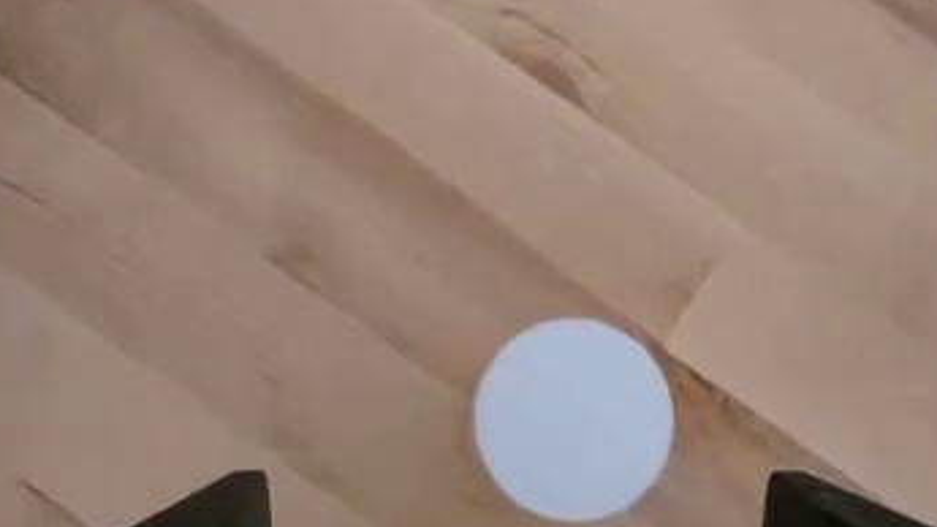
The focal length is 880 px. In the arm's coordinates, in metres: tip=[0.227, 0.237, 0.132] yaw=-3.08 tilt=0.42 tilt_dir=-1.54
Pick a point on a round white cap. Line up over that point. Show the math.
Round white cap: at (574, 406)
Where the gripper would land: (488, 461)
Offset right in the picture: about 0.019 m
Offset up in the picture: about 0.012 m
Picture right, in the arm's axes = (cos(yaw), sin(yaw)) = (cos(-3.08), sin(-3.08)) = (-0.998, -0.062)
Picture up, in the arm's axes = (-sin(yaw), cos(yaw)) = (0.062, -0.998)
Move = offset right * picture right + offset up * picture up = 0.019 * (-0.998, -0.062) + 0.012 * (0.062, -0.998) = (-0.018, -0.013) m
New position = tip + move = (0.227, 0.237) + (-0.018, -0.013) = (0.209, 0.224) m
Length of the move = sqrt((-0.018)^2 + (-0.013)^2) = 0.022 m
Lined up to begin with (within 0.02 m)? 0.022 >= 0.02, so no
